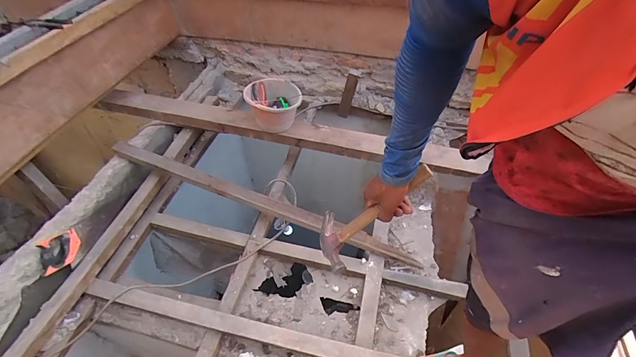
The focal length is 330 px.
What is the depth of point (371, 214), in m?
0.64
